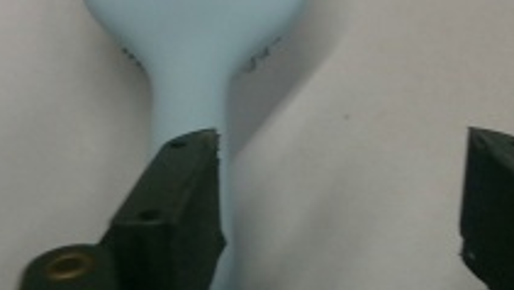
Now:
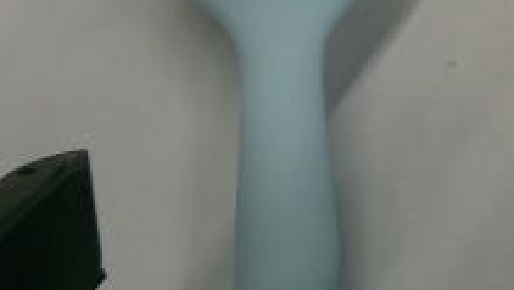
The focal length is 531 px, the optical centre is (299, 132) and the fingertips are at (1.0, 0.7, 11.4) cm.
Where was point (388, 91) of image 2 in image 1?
[289, 138]
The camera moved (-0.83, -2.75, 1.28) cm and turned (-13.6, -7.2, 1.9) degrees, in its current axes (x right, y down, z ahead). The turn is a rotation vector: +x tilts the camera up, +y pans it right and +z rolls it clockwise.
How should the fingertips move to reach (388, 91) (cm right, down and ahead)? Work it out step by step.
Match in image 1: (289, 138)
Lens distortion: small
With the camera's turn undone = (289, 138) rotated by (13.6, 7.2, -1.9) degrees = (355, 9)
Shift in y = 9 - 91 = -82 px
Pixels from centre = 9 - 132 = -123 px
Depth = (focal length * move down - pixels from centre * move ahead) / shift = (531 * (-2.75) - (-123) * 1.28) / (-82) = (-1460.25 - (-157.44)) / (-82) = -1302.81 / (-82) = 15.9 cm
Right of the camera = (x - centre x) * depth / focal length = (388 - 299) * 15.9 / 531 = 2.7 cm
Down from the camera = (y - centre y) * depth / focal length = (91 - 132) * 15.9 / 531 = -1.2 cm
From the fingertips = (right, down, depth) - fingertips = (2.7, -1.2, 15.9) - (1.0, 0.7, 11.4) = (1.7, -1.9, 4.5) cm
Between the fingers? no
